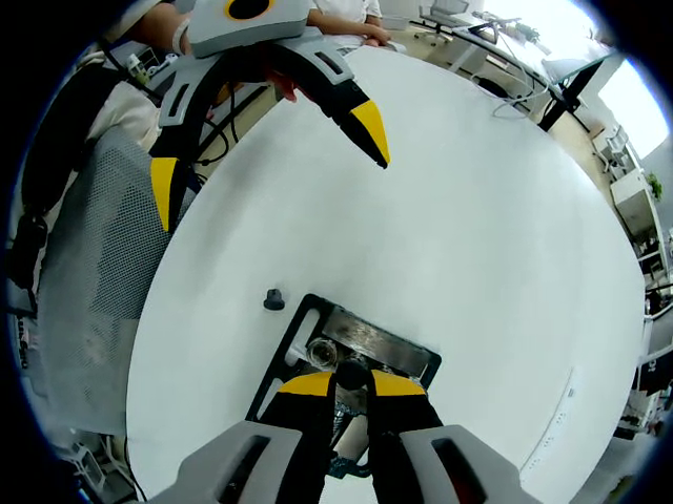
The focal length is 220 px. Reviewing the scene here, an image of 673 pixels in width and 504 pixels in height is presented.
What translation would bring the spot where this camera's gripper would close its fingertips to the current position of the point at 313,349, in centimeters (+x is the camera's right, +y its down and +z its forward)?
(-2.6, -0.8, 1.2)

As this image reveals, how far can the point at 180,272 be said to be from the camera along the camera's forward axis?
0.20 m

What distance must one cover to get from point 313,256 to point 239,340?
0.11m

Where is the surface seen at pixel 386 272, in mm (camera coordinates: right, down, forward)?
(36, 5, 201)

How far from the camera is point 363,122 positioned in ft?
0.41

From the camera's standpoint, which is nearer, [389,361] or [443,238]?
[389,361]

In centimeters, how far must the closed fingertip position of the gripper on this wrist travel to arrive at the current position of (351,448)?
9.3

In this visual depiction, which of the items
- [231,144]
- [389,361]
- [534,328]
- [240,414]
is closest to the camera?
[389,361]

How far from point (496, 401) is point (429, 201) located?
0.780ft

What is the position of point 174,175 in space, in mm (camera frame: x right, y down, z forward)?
(-104, -56, 96)

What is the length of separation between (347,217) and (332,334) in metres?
0.12

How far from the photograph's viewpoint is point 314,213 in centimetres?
21.2

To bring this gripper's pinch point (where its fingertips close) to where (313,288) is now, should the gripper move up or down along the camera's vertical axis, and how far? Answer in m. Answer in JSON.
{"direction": "up", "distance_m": 0.043}

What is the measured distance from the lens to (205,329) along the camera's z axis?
185 millimetres

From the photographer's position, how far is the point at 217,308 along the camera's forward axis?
0.624 feet

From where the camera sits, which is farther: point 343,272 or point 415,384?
point 343,272

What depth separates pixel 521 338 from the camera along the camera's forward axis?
18.7 cm

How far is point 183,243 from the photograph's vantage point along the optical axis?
20.4 cm

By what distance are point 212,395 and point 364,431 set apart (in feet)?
0.50

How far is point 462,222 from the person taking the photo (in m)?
0.21

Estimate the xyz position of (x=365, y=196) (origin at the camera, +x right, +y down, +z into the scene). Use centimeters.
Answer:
(1.9, -7.1, 21.7)

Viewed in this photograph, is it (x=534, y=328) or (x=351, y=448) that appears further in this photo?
(x=534, y=328)

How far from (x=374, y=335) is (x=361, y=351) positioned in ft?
0.05

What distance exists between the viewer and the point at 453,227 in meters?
0.21

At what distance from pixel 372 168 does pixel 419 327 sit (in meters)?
0.17

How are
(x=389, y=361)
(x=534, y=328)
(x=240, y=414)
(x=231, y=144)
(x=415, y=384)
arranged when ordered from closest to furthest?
1. (x=415, y=384)
2. (x=389, y=361)
3. (x=240, y=414)
4. (x=534, y=328)
5. (x=231, y=144)

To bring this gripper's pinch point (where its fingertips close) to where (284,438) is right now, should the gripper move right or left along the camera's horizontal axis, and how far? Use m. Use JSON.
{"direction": "left", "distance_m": 0.022}
